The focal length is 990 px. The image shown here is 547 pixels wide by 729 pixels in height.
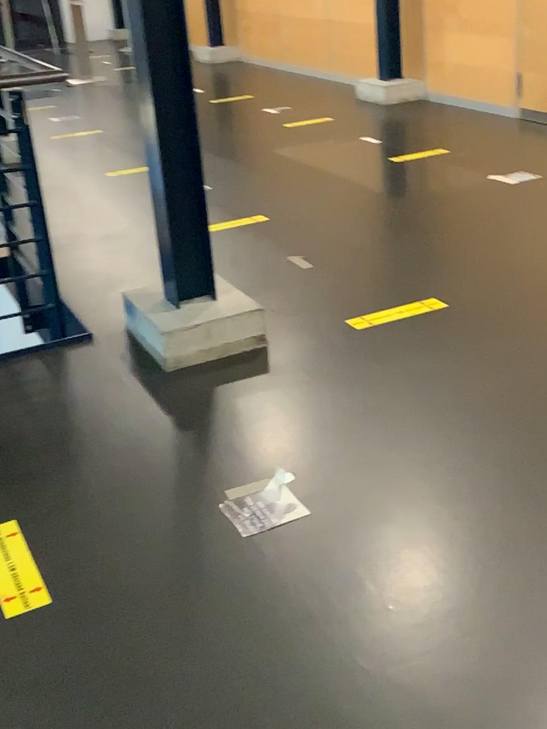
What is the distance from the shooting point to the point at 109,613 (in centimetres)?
226

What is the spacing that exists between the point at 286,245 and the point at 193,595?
8.33ft

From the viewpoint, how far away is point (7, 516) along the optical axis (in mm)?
2656

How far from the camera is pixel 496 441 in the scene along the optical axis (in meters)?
2.80

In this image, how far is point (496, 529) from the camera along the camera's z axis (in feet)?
7.89

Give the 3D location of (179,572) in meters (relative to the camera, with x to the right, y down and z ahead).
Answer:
(-0.22, 0.48, 2.38)

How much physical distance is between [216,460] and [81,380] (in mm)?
790

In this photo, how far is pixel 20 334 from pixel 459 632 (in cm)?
218

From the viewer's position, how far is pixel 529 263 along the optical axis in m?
4.10

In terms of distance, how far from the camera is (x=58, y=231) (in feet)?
16.4

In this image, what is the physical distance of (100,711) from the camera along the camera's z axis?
199cm

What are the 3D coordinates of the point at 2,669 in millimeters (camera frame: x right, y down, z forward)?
(-555, 622, 2123)

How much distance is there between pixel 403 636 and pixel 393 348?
1491 mm

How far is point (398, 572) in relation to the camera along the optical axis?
230 cm

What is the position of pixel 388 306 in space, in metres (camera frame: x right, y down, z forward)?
(0.44, -0.22, 3.76)

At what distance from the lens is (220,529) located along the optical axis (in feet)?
8.30
